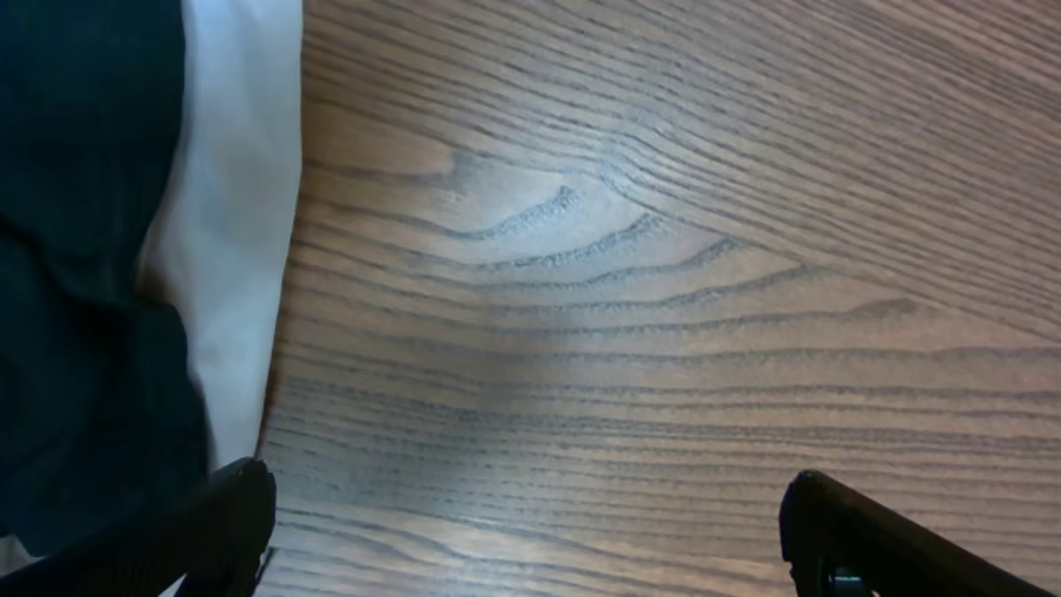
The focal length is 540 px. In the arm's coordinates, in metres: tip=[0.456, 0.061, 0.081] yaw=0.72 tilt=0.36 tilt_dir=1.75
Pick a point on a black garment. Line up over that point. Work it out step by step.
Black garment: at (101, 407)
Going straight down, the gripper lands at: (479, 361)
Offset right in the picture: about -0.097 m
Offset up in the picture: about 0.000 m
Picture right, in the arm's axes = (cos(yaw), sin(yaw)) = (cos(0.72), sin(0.72)) = (0.752, 0.659)
Picture up, in the arm's axes = (-sin(yaw), cos(yaw)) = (-0.659, 0.752)
Move = offset right * picture right + offset up * picture up = -0.097 * (0.752, 0.659) + 0.000 * (-0.659, 0.752) = (-0.073, -0.064) m
New position = tip + move = (0.456, 0.061) + (-0.073, -0.064) = (0.383, -0.003) m
Length of the move = sqrt((-0.073)^2 + (-0.064)^2) = 0.097 m
Lined up to begin with (within 0.02 m)? 0.097 >= 0.02, so no
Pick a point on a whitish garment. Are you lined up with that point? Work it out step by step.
Whitish garment: at (216, 247)
Going straight down, the gripper lands at: (479, 361)
Offset right in the picture: about -0.070 m
Offset up in the picture: about 0.039 m
Picture right, in the arm's axes = (cos(yaw), sin(yaw)) = (cos(0.72), sin(0.72)) = (0.752, 0.659)
Picture up, in the arm's axes = (-sin(yaw), cos(yaw)) = (-0.659, 0.752)
Move = offset right * picture right + offset up * picture up = -0.070 * (0.752, 0.659) + 0.039 * (-0.659, 0.752) = (-0.078, -0.017) m
New position = tip + move = (0.456, 0.061) + (-0.078, -0.017) = (0.378, 0.044) m
Length of the move = sqrt((-0.078)^2 + (-0.017)^2) = 0.080 m
Lined up (within 0.02 m)? 0.080 >= 0.02, so no
